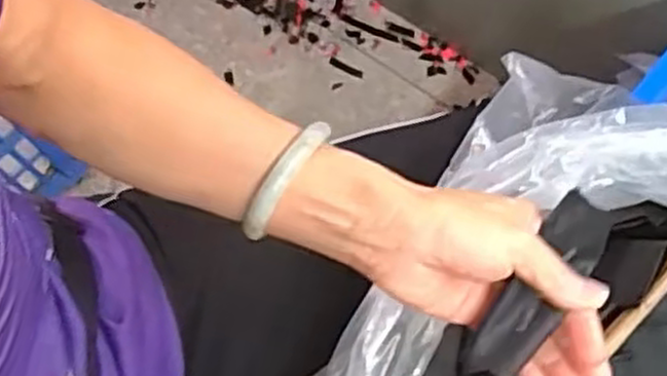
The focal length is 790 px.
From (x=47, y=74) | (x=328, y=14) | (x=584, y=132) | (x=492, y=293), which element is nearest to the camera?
(x=47, y=74)

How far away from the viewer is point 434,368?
20.16 inches

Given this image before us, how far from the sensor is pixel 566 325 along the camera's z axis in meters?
0.408

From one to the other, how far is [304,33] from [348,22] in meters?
0.071

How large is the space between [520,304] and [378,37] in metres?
0.862

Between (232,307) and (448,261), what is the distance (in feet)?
0.766

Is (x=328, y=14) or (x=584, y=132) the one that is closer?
(x=584, y=132)

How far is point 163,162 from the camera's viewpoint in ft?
1.301

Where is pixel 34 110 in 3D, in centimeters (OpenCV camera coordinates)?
(-14.2, -3.7, 38.9)

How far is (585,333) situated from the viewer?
403mm

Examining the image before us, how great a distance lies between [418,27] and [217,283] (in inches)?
29.83

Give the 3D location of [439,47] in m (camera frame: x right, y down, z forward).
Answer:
(0.162, -0.215, 1.197)

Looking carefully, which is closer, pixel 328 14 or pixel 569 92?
pixel 569 92

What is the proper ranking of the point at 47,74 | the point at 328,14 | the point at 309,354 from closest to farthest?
the point at 47,74, the point at 309,354, the point at 328,14

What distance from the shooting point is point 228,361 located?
572 millimetres

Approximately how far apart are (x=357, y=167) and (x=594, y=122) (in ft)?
0.582

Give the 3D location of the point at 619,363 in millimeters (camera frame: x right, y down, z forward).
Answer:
(179, 110, 488)

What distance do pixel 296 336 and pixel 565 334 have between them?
0.217m

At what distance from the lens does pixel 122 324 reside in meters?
0.435

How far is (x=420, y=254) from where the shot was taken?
38.2 centimetres

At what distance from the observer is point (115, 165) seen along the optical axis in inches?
15.82

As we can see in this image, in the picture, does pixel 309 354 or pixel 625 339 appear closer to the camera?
pixel 625 339

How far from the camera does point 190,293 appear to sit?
0.572m
